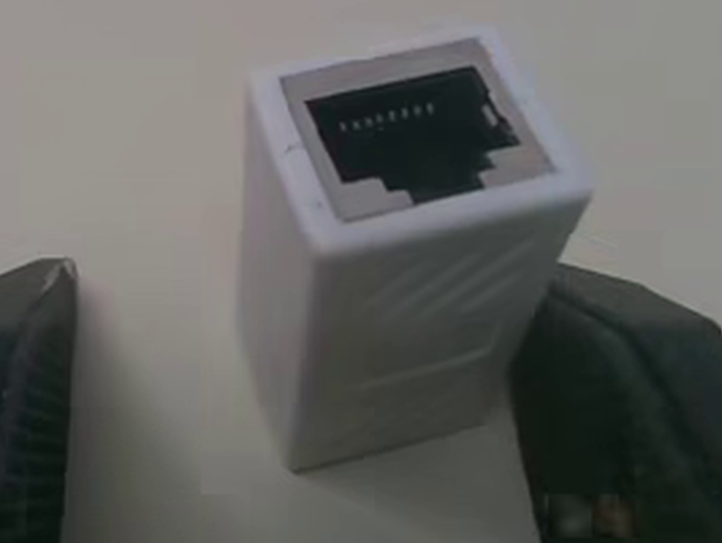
Prompt: Tell me if the surface at 574,411 is nearer to the camera than 50 millimeters. Yes or no?
Response: No.

Prompt: What's the range from the camera to the surface at 701,373?
Response: Relative to the camera, the surface at 701,373 sits at a depth of 77 millimeters.

Prompt: Compute the norm of the vector from the surface at 574,411 to the surface at 503,275.
Response: A string stretched from the surface at 574,411 to the surface at 503,275 would measure 12 millimeters.

